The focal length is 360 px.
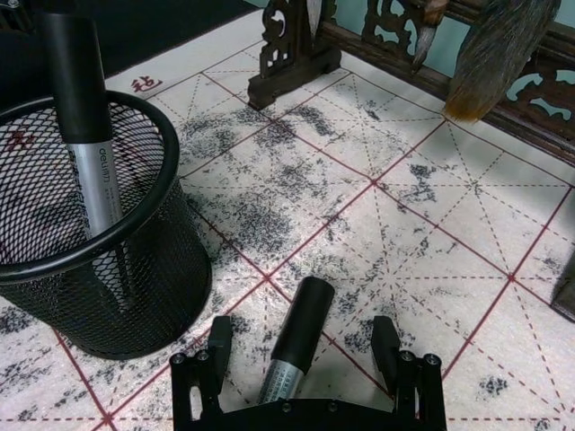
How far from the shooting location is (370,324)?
184mm

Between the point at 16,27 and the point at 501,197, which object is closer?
the point at 16,27

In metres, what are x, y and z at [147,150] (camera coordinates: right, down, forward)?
(-0.064, -0.030, 0.164)

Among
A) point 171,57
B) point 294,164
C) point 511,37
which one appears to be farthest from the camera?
point 171,57

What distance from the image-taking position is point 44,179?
19.2cm

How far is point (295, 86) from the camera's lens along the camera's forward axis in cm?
30.1

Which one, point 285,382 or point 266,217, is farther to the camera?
point 266,217

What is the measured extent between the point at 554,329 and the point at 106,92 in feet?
0.787

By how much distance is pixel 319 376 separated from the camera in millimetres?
169

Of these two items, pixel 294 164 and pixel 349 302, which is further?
pixel 294 164

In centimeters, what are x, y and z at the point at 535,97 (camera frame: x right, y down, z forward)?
(13.0, -6.2, 18.3)

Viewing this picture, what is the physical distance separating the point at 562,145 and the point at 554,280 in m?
0.075

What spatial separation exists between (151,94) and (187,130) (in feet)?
0.199

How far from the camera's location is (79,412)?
0.159 metres

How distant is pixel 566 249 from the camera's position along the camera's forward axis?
210mm

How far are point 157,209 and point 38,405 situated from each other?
0.119 m

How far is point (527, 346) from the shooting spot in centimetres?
17.7

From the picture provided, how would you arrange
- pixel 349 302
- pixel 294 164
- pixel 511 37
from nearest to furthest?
1. pixel 511 37
2. pixel 349 302
3. pixel 294 164

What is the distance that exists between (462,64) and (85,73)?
167 mm

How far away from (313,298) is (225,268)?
0.056m

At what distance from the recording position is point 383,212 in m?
0.226

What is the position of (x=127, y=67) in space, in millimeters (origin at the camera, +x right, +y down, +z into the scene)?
(-147, -138, 326)

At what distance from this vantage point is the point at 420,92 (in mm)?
304
